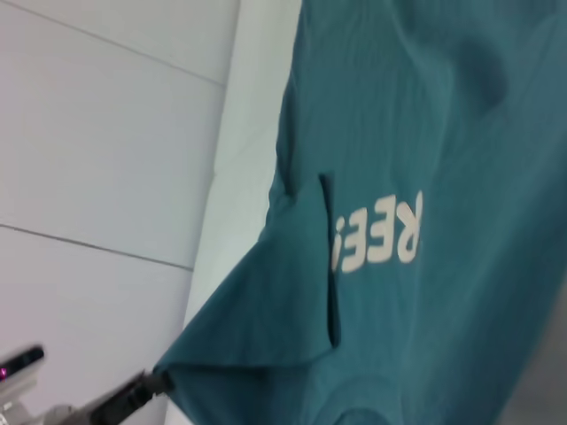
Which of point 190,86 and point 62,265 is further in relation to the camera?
point 190,86

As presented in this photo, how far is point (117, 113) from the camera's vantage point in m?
1.001

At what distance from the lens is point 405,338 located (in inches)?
14.58

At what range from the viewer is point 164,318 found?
0.960 m

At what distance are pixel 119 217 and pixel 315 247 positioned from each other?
1.828 feet

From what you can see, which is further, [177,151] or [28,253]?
[177,151]

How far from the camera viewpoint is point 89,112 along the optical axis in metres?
0.978

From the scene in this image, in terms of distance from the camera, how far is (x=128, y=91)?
3.344 ft

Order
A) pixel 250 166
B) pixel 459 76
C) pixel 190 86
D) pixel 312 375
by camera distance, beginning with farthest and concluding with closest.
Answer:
pixel 190 86 → pixel 250 166 → pixel 312 375 → pixel 459 76

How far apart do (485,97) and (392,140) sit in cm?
10.6

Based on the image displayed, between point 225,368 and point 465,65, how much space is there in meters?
0.309

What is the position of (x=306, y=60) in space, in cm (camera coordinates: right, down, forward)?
(2.2, -19.9, 69.4)

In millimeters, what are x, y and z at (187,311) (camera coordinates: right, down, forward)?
(-179, 171, 948)

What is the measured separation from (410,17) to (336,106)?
13.0 centimetres

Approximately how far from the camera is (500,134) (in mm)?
334

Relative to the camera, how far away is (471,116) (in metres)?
0.360

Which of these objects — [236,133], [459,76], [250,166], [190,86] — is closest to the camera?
[459,76]

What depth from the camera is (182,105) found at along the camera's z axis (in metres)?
1.065

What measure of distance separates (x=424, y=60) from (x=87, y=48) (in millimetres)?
768

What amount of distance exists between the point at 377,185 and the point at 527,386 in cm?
21.6

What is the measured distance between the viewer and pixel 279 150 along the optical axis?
66.7 centimetres

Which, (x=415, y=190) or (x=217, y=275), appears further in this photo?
(x=217, y=275)

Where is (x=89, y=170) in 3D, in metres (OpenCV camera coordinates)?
(-0.353, -0.078, 0.958)
